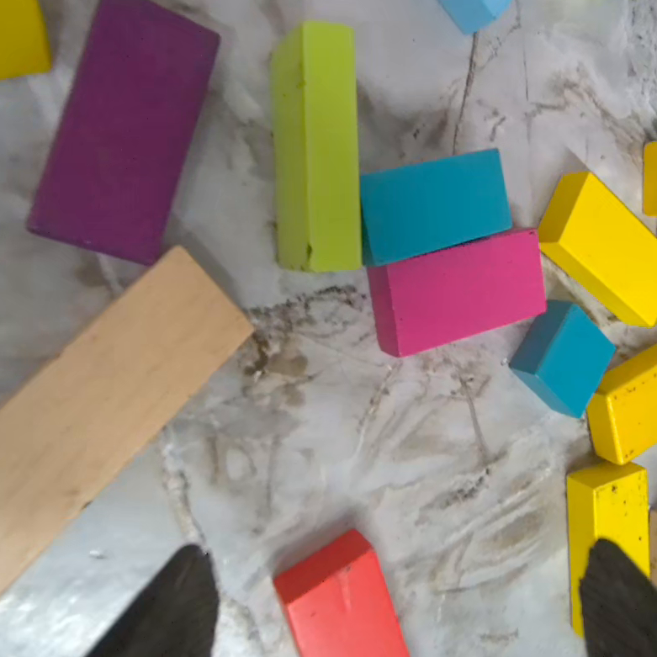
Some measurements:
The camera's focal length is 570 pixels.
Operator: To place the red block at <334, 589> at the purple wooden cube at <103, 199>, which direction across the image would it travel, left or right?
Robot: Left.
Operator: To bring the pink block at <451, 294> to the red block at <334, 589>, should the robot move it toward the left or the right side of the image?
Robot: Left.
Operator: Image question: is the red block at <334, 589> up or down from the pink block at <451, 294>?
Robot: Down.
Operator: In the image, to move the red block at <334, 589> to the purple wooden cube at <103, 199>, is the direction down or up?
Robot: Up.
